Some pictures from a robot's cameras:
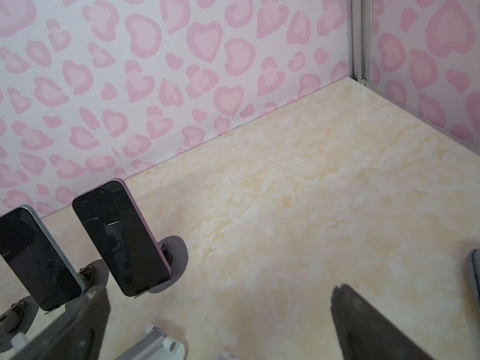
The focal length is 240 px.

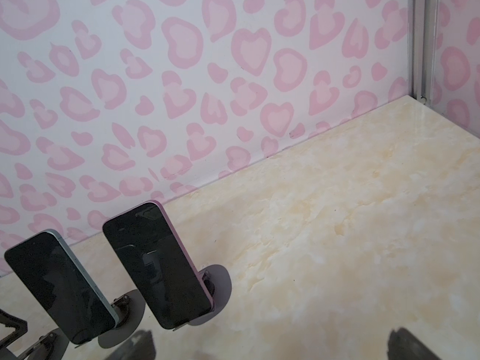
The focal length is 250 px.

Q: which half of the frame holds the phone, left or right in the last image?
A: left
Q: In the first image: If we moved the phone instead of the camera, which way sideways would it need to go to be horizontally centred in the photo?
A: right
